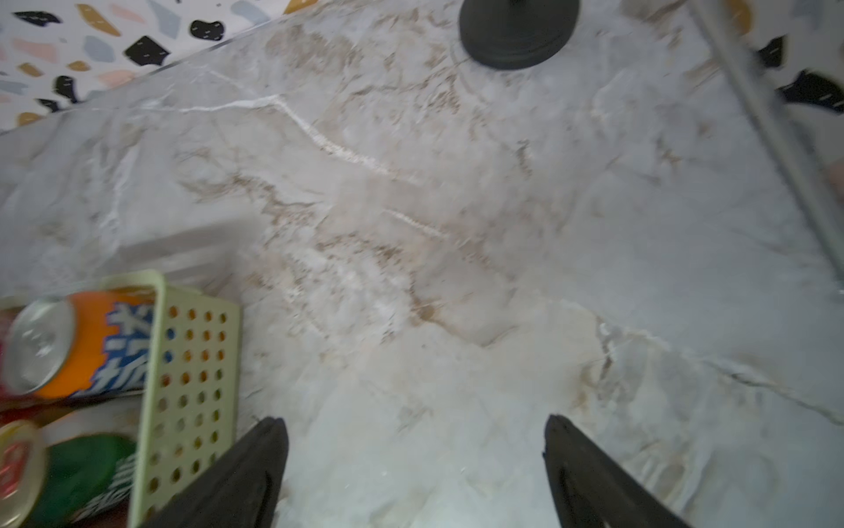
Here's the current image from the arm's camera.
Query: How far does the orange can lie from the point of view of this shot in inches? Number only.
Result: 7.0
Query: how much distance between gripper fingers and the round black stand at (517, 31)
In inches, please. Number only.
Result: 12.7
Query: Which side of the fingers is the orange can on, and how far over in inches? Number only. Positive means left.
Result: 7.8
